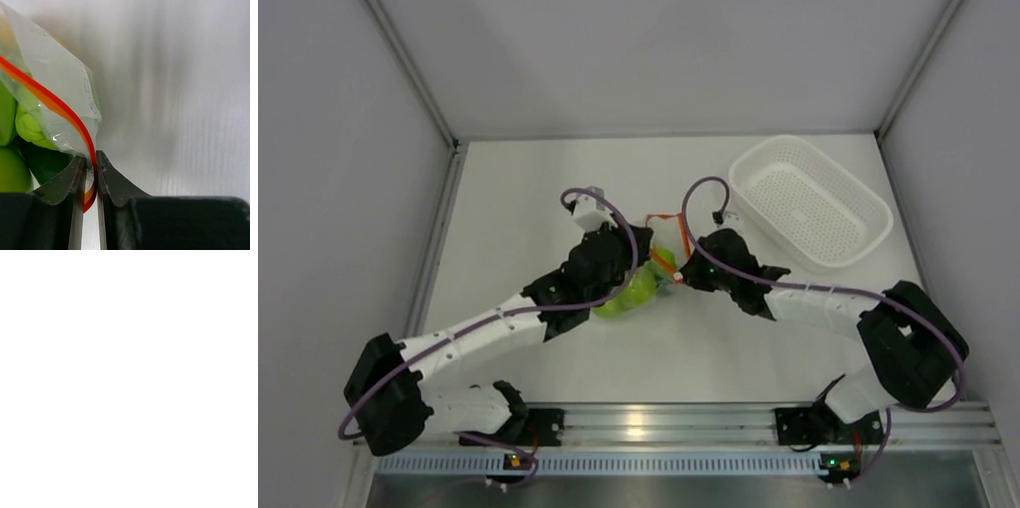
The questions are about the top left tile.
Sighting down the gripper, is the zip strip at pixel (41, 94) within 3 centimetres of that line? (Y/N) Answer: N.
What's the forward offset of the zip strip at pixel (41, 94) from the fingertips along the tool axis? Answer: 0.023 metres.
